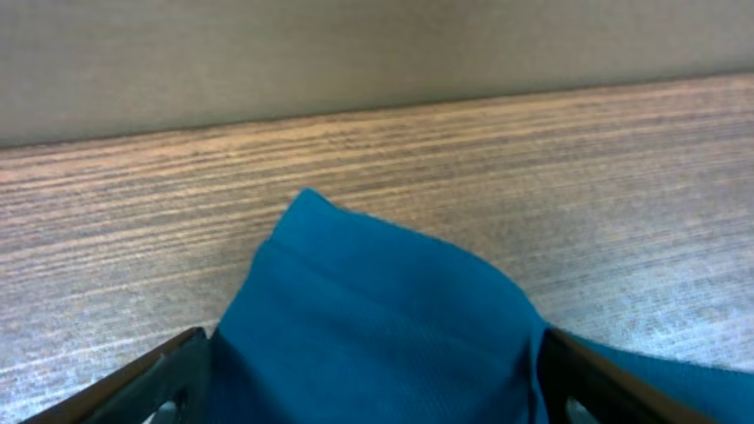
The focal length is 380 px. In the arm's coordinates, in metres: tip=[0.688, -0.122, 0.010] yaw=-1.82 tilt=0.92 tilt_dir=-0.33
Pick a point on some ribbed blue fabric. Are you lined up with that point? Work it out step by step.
Ribbed blue fabric: at (381, 331)
Spot straight below the gripper: (371, 351)
Error right in the image ≈ 0.003 m
Error up in the image ≈ 0.005 m
Image right, in the arm's axes = (cos(yaw), sin(yaw)) = (cos(-1.82), sin(-1.82)) = (-0.247, -0.969)
Image up, in the arm's axes = (-sin(yaw), cos(yaw)) = (0.969, -0.247)
Move = error right × image right + error up × image up = 0.003 × (-0.247, -0.969) + 0.005 × (0.969, -0.247) = (0.004, -0.004) m
Goal = tip + move = (0.688, -0.122) + (0.004, -0.004) = (0.692, -0.126) m
Distance to move = √(0.004² + (-0.004)²) = 0.006 m
Lined up (within 0.02 m)? 0.006 < 0.02, so yes
